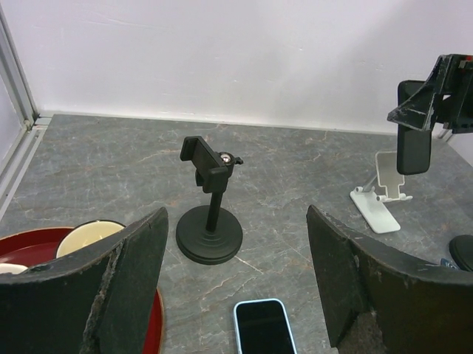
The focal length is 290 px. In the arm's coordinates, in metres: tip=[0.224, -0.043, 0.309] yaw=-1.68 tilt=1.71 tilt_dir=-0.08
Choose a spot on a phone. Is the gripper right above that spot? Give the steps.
Phone: pixel (261, 324)
Going straight down, the gripper lands: below the picture
Offset right in the picture: about 0.085 m
Offset up in the picture: about 0.059 m
Picture right, in the arm's axes = (cos(yaw), sin(yaw)) = (cos(-1.68), sin(-1.68)) = (-0.109, -0.994)
Picture up, in the arm's axes = (-sin(yaw), cos(yaw)) = (0.994, -0.109)
Move = offset right * picture right + offset up * picture up = 0.085 * (-0.109, -0.994) + 0.059 * (0.994, -0.109) = (0.049, -0.091) m
New position = tip + move = (0.224, -0.043) + (0.049, -0.091) = (0.273, -0.134) m
Length of the move = sqrt(0.049^2 + (-0.091)^2) = 0.103 m
Lined up (within 0.02 m)? 0.103 >= 0.02, so no
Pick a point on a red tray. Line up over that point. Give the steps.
Red tray: pixel (28, 248)
Going straight down, the gripper lands: below the picture
Offset right in the picture: about -0.256 m
Offset up in the picture: about 0.139 m
Picture right, in the arm's axes = (cos(yaw), sin(yaw)) = (cos(-1.68), sin(-1.68)) = (-0.109, -0.994)
Picture up, in the arm's axes = (-sin(yaw), cos(yaw)) = (0.994, -0.109)
Move = offset right * picture right + offset up * picture up = -0.256 * (-0.109, -0.994) + 0.139 * (0.994, -0.109) = (0.166, 0.239) m
New position = tip + move = (0.224, -0.043) + (0.166, 0.239) = (0.390, 0.196) m
Length of the move = sqrt(0.166^2 + 0.239^2) = 0.291 m
Lined up before the move (within 0.02 m)? 0.291 >= 0.02, so no
